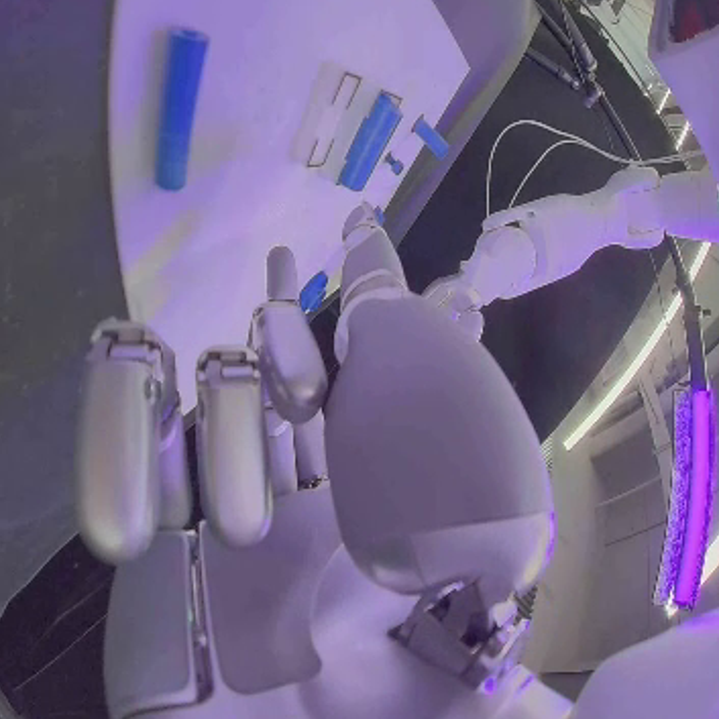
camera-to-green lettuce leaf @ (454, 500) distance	Green lettuce leaf not found.
